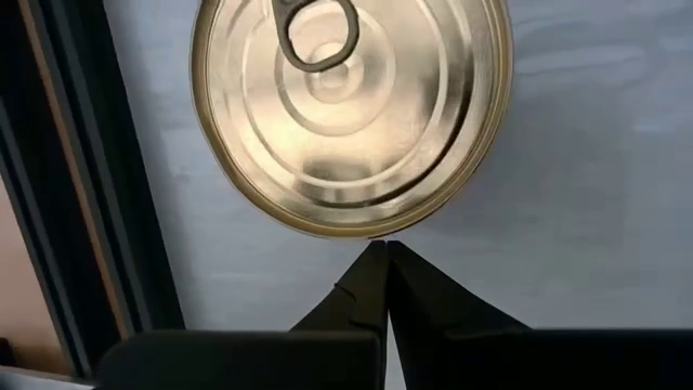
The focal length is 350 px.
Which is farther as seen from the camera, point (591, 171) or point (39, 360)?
point (39, 360)

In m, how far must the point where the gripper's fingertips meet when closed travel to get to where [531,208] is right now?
0.06

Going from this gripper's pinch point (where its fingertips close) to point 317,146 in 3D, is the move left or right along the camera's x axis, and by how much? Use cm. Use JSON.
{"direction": "left", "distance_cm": 1.9}

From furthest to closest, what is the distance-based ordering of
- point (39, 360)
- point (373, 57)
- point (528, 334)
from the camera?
point (39, 360)
point (373, 57)
point (528, 334)

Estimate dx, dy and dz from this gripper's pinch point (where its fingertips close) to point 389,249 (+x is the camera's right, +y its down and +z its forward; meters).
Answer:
(0.001, -0.005, -0.013)

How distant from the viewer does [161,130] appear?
0.534 feet

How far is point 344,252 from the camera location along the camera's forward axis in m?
0.15

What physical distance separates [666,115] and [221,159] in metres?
0.14

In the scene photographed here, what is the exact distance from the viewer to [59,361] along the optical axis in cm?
22.4

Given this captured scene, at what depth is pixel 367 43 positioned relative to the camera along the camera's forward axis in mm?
86

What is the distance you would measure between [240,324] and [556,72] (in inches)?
6.86

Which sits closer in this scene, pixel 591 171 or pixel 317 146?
pixel 317 146

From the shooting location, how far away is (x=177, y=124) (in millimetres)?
159

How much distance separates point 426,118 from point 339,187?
29 millimetres

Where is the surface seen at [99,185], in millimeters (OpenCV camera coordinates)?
(-117, -6, 162)

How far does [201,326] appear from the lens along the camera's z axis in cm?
18.7

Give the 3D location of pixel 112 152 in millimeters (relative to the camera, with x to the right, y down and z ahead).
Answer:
(-109, -21, 159)

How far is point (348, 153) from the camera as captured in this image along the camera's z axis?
0.09 meters

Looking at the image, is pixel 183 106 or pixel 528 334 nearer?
pixel 528 334

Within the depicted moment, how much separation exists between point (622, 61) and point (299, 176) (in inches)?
4.11

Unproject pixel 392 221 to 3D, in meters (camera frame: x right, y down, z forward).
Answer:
(0.012, 0.006, 0.096)

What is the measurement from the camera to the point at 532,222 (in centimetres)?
12.6

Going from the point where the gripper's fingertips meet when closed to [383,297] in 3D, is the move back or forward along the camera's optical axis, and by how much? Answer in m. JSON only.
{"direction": "back", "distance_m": 0.039}

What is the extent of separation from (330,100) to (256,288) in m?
0.11

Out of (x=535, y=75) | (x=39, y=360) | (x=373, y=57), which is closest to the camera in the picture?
(x=373, y=57)

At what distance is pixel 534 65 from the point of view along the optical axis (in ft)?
0.37

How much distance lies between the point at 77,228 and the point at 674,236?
26.0 centimetres
